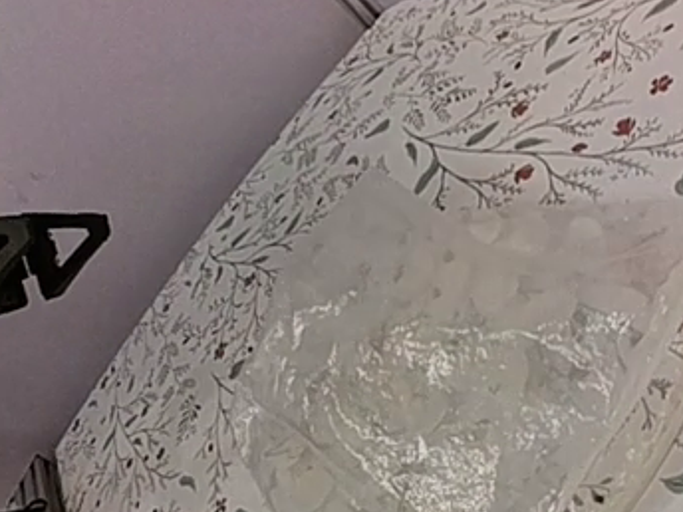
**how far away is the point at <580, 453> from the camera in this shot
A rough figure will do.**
approx. 11 inches

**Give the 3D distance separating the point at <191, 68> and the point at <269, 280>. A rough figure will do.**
approx. 14 inches

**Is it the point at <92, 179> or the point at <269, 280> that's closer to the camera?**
the point at <269, 280>

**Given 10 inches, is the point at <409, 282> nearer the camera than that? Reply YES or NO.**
NO

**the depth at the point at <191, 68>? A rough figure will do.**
approx. 32 inches

